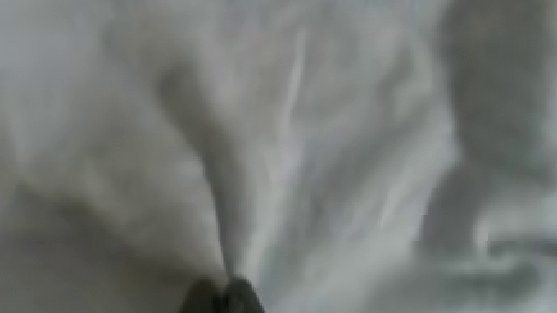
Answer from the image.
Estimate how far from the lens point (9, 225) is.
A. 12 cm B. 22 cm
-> A
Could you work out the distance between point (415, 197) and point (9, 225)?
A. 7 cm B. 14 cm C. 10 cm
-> C
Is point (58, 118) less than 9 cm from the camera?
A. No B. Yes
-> A
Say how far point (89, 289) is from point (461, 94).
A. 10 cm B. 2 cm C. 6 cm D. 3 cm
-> A
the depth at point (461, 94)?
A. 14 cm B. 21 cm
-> A
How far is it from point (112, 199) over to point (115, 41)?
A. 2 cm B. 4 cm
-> B
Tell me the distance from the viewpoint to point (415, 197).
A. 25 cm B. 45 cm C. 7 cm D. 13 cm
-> D
